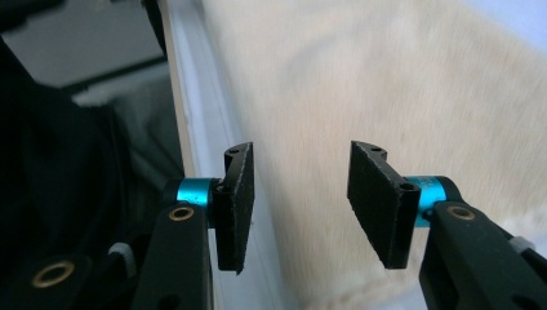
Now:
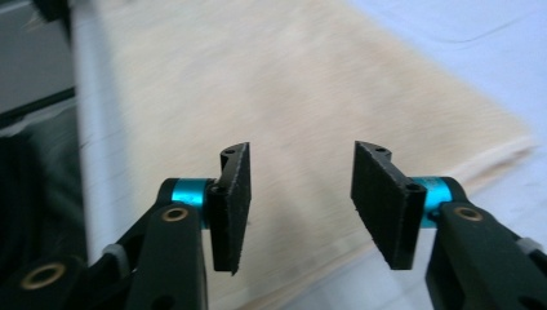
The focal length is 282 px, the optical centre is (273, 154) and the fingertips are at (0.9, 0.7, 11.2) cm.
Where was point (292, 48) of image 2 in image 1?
[400, 42]
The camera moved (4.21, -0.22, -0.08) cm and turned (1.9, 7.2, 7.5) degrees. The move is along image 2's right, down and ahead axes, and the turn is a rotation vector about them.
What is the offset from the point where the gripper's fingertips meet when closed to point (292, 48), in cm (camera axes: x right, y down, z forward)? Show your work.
Same point in image 1: (400, 42)
Lens distortion: small
Without the rotation = (400, 42) rotated by (-1.9, -7.2, -7.5) degrees = (344, 45)
Shift in x = 344 − 292 = 52 px
Pixels from centre = 344 − 273 = 71 px
Depth = (focal length × move right − pixels from centre × move ahead) ÷ shift = (282 × 4.21 − 71 × (-0.08)) ÷ 52 = (1187.22 − (-5.68)) ÷ 52 = 1192.9 ÷ 52 = 22.9 cm
Right of the camera = (x − centre x) × depth ÷ focal length = (292 − 273) × 22.9 ÷ 282 = 1.5 cm
Down from the camera = (y − centre y) × depth ÷ focal length = (48 − 154) × 22.9 ÷ 282 = -8.6 cm
Offset = (right, down, depth) − fingertips = (1.5, -8.6, 22.9) − (0.9, 0.7, 11.2) = (0.6, -9.3, 11.7) cm
Between the fingers? no
